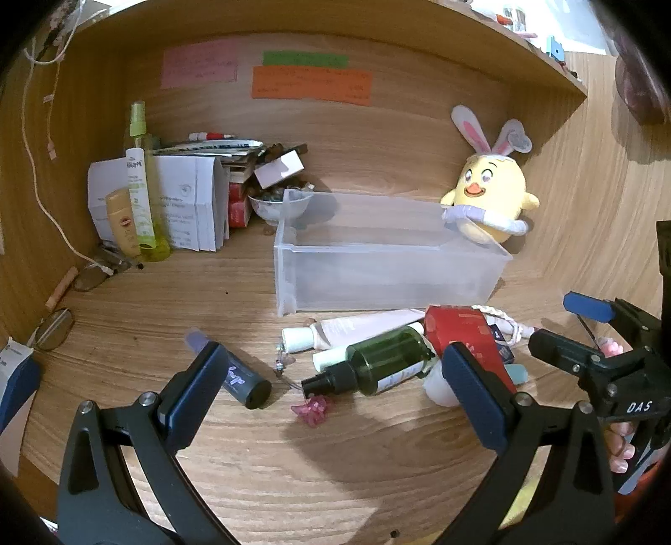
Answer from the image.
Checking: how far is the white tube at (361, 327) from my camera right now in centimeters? 22.7 centimetres
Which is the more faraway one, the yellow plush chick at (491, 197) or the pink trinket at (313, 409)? the yellow plush chick
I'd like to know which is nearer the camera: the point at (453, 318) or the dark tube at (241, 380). the dark tube at (241, 380)
